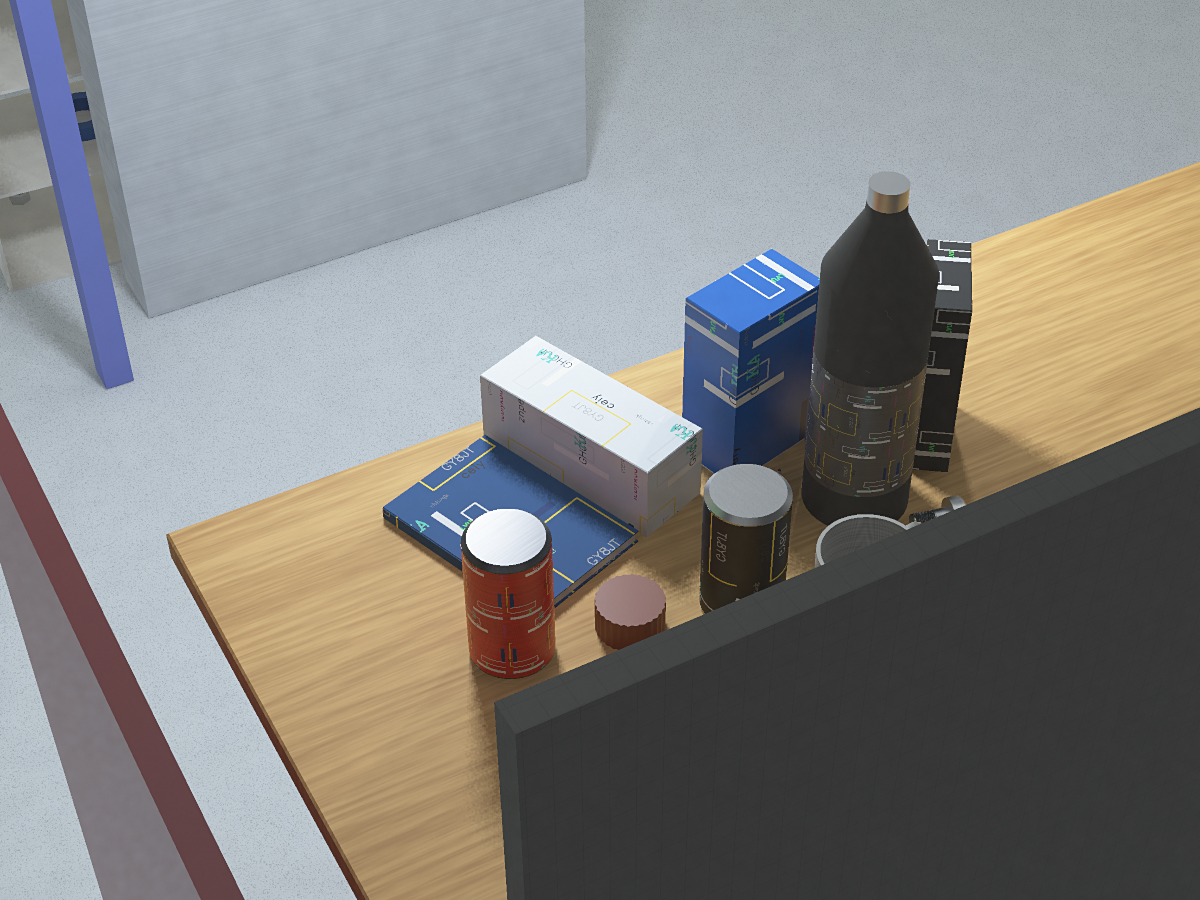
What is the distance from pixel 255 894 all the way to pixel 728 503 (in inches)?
46.23

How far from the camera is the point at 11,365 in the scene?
3.115 meters

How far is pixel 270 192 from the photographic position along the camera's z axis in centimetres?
316.3

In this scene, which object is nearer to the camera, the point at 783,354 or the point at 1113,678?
the point at 1113,678

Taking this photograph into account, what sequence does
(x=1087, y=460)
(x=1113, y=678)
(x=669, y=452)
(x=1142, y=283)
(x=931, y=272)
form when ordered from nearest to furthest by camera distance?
(x=1087, y=460), (x=1113, y=678), (x=931, y=272), (x=669, y=452), (x=1142, y=283)

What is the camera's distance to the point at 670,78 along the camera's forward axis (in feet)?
12.232

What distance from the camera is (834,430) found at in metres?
1.529

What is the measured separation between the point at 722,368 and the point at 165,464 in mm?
1572

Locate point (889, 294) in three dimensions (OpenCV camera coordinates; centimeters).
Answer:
(21.1, -11.3, 143.2)

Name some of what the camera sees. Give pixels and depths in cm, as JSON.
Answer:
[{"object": "cap", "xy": [629, 610], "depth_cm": 149.1}]

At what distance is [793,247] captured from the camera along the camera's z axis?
333.0 cm

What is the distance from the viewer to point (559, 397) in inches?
63.26

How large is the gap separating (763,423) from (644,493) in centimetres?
12.7

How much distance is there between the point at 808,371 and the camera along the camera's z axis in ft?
5.321

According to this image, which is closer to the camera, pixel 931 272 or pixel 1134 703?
pixel 1134 703

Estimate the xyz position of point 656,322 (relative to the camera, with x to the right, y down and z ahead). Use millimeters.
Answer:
(92, -207, 3183)

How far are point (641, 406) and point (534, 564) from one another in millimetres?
242

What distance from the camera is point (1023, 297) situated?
181.7 cm
